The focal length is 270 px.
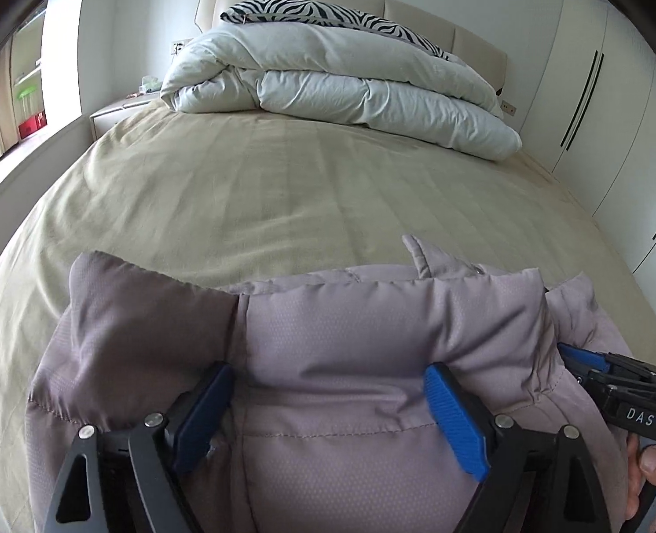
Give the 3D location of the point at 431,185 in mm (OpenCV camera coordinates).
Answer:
(169, -135, 409)

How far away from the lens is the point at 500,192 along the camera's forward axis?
48.6cm

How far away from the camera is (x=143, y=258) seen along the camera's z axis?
0.655 feet

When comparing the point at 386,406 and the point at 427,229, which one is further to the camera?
the point at 427,229

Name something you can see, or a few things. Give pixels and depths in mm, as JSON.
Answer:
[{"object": "bed", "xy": [237, 184], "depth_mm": 301}, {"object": "mauve padded jacket", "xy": [348, 338], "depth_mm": 117}]

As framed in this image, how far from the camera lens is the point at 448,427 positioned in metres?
0.082

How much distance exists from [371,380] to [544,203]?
29.80 inches

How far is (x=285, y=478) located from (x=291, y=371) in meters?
0.050

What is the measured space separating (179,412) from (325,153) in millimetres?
412

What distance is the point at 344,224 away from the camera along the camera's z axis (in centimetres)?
28.2

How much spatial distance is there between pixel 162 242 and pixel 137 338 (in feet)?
0.501

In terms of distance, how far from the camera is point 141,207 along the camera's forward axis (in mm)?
246

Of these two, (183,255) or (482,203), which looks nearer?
(183,255)

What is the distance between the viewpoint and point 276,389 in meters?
0.120

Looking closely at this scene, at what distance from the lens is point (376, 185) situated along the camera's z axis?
0.362m

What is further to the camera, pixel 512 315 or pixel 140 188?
pixel 140 188

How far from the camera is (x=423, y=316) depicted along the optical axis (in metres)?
0.120

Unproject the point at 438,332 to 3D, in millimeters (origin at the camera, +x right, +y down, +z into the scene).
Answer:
(53, 30, 118)
